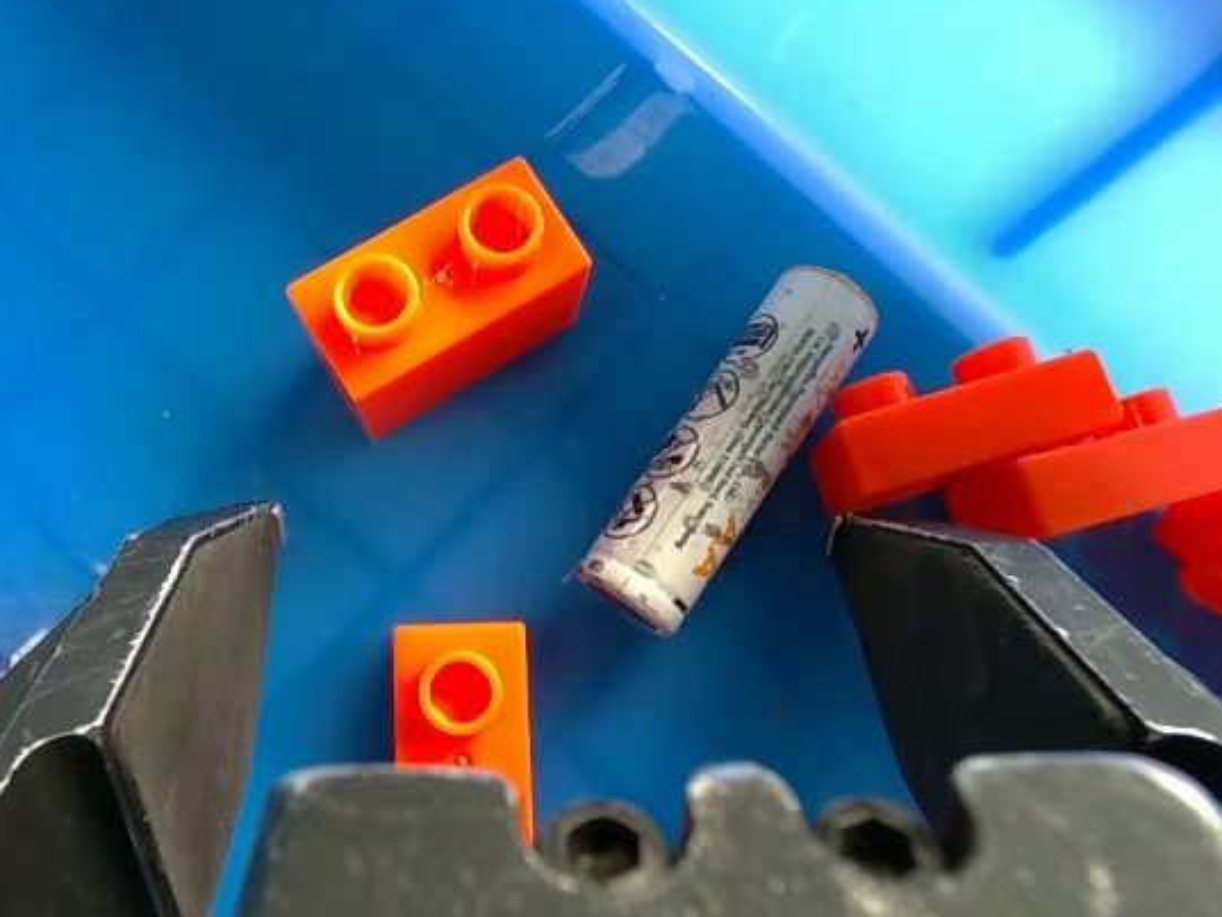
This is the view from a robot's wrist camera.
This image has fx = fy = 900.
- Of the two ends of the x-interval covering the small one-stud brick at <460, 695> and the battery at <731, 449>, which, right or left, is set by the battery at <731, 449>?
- right
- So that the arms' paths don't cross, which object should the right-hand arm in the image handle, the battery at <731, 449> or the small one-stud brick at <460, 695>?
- the battery
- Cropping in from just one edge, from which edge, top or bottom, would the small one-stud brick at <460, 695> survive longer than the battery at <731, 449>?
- top
